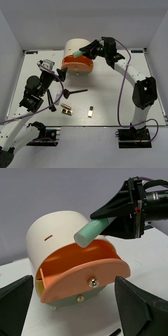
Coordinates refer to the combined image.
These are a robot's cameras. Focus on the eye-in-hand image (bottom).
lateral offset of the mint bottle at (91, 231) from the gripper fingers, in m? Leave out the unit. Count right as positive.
0.028
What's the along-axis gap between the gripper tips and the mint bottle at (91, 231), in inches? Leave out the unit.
5.4
